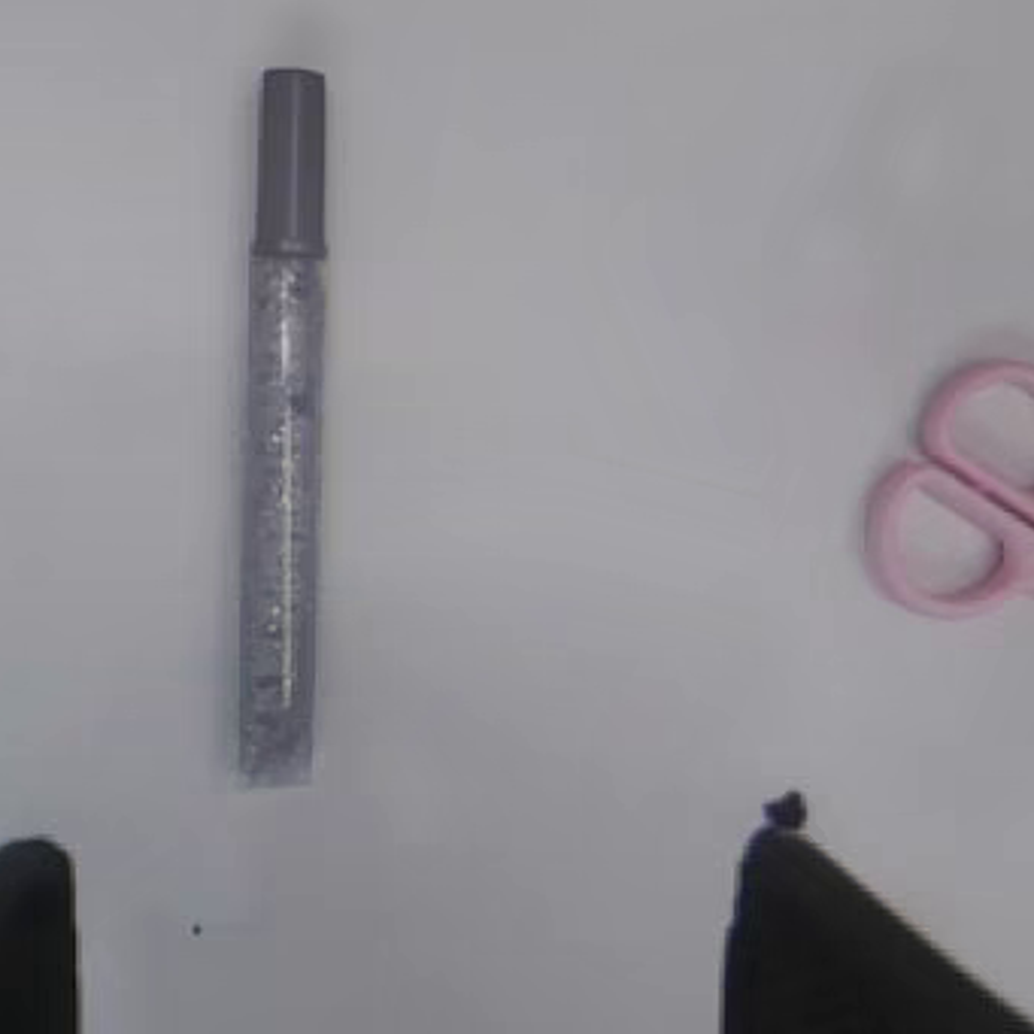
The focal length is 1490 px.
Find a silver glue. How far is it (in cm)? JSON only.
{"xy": [286, 419], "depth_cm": 26.5}
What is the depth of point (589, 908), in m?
0.293
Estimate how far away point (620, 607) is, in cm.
28.8
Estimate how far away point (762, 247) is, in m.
0.285
